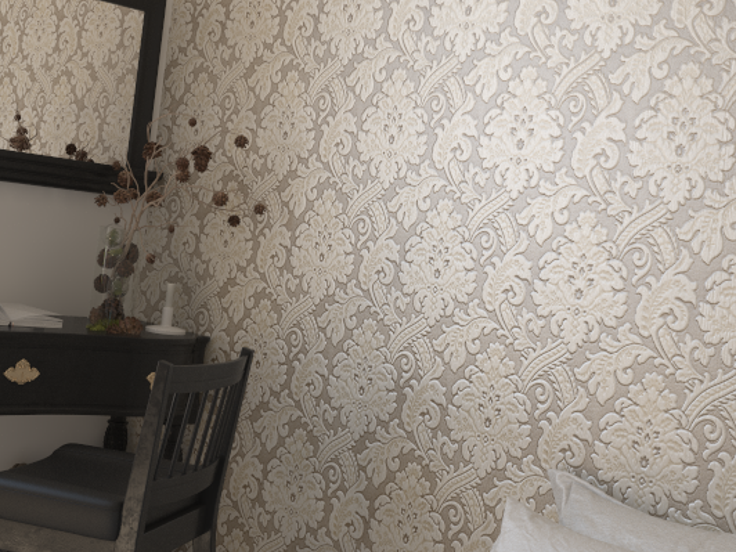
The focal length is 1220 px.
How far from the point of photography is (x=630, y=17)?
235 centimetres

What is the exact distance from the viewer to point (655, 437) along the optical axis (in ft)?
7.43

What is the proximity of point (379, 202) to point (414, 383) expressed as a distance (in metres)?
0.42

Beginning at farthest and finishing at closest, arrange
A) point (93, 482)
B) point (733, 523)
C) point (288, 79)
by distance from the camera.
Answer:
point (288, 79), point (93, 482), point (733, 523)

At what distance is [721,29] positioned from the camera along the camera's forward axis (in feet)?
7.26

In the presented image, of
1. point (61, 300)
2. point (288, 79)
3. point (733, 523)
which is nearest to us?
point (733, 523)

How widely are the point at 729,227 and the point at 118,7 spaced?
6.05 ft

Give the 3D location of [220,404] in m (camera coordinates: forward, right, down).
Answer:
(2.52, -0.30, 0.26)

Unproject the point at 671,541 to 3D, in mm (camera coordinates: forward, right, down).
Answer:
(2049, 499, 436)

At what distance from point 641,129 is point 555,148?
0.65ft

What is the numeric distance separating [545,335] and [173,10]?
1583 millimetres

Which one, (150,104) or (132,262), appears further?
(150,104)

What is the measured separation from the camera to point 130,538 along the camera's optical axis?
229 cm

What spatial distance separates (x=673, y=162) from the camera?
227cm

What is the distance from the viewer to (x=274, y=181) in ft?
10.0

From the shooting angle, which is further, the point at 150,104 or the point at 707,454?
the point at 150,104

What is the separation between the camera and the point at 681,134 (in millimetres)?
2259

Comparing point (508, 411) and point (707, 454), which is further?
point (508, 411)

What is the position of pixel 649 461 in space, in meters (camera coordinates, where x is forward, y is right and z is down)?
(2.27, 0.51, 0.34)

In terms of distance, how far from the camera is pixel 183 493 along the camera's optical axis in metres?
2.43

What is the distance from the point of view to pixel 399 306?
273 cm

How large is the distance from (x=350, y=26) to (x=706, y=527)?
141 centimetres

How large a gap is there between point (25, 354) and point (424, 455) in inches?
37.1
